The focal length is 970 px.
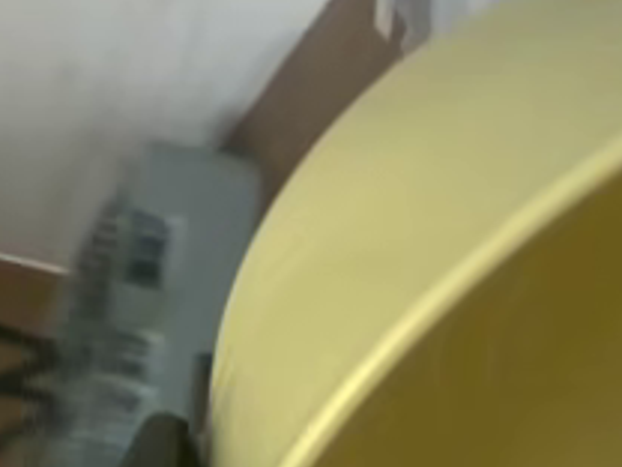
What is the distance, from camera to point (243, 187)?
788mm

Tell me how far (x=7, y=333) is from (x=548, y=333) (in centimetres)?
54.1

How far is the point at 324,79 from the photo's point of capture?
0.70 metres

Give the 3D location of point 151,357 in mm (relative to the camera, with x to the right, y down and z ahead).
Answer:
(-118, 89, 714)

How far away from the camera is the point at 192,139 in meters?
0.96

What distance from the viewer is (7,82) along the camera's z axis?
2.927 feet

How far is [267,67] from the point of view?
0.83m

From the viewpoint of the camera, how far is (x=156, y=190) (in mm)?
762

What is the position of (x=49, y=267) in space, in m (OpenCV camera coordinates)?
(-0.365, 0.047, 1.332)

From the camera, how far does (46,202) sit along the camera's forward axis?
1.14m

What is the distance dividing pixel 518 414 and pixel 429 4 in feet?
0.63

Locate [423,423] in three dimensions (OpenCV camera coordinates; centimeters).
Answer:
(1.4, 2.4, 13.3)

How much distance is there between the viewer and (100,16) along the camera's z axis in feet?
2.56

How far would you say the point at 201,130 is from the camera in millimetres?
947
